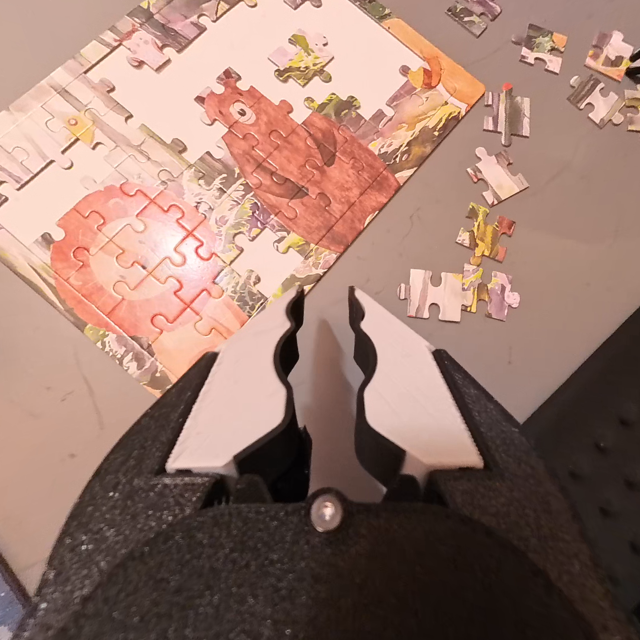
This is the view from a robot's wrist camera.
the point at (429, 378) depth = 8.2 cm
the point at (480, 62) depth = 21.6 cm
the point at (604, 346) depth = 18.4 cm
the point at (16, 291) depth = 17.8 cm
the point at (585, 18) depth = 22.5 cm
